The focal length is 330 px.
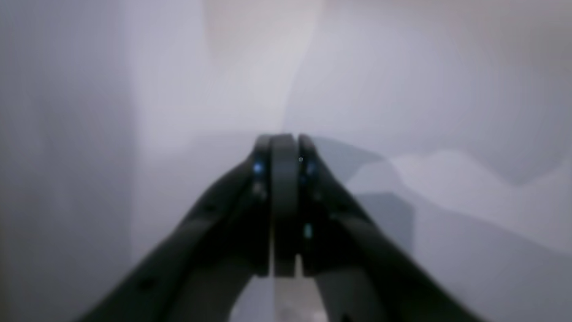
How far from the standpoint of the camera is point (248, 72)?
5.02 inches

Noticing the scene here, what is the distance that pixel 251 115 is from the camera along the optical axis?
0.131 metres

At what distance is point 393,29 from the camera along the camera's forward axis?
0.350ft

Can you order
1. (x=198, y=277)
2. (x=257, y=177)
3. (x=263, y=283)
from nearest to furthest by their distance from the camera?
(x=198, y=277) → (x=257, y=177) → (x=263, y=283)

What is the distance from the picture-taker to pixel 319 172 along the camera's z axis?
0.095 m

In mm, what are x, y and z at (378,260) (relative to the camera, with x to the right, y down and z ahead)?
(18, 20, 65)

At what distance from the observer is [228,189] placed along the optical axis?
91mm

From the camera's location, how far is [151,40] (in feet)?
0.481

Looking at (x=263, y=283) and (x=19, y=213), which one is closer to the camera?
(x=263, y=283)

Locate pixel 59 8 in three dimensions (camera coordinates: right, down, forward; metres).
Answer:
(-0.118, -0.079, 0.174)

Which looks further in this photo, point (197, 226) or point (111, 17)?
point (111, 17)

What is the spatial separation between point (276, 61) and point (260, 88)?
12 mm

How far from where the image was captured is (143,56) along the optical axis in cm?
15.1

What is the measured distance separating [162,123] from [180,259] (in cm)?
10.3

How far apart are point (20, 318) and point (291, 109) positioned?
277 millimetres

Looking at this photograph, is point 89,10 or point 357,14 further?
point 89,10

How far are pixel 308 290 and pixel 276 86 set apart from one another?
0.082m

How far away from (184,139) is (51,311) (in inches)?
7.80

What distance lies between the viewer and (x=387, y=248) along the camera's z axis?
0.069 meters

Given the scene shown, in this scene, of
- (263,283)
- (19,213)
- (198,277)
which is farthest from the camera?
(19,213)

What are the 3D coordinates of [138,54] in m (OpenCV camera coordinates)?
(-0.067, -0.048, 0.152)

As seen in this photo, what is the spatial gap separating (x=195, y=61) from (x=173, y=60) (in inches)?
0.47

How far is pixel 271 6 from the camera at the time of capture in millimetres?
118
